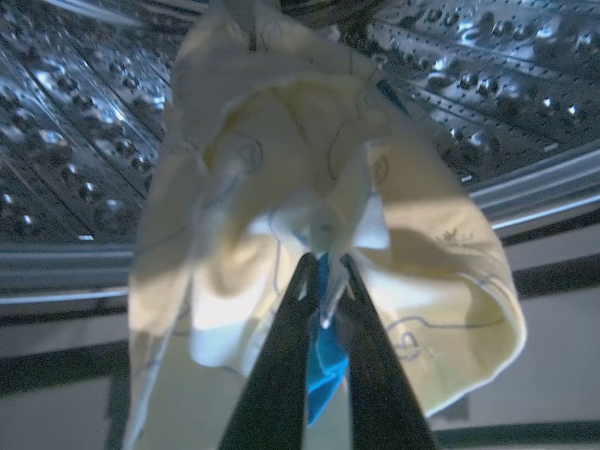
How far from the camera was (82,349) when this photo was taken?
127 mm

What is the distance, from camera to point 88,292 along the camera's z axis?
0.448 feet

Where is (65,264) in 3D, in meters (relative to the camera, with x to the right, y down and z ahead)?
(-0.099, 0.017, 0.135)

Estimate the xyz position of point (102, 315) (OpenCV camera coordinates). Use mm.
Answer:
(-83, 38, 135)

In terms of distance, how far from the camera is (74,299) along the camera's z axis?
13.3 centimetres

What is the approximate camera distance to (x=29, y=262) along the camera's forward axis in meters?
0.129

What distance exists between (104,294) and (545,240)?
0.179 meters

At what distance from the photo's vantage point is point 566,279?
0.098m

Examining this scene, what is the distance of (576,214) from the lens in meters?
0.095

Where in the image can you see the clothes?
[280,137]

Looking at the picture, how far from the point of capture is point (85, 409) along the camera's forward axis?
0.388ft

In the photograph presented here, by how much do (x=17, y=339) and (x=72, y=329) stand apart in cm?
1.7

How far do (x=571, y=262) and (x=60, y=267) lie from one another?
19.8cm

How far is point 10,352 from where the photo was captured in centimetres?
11.7
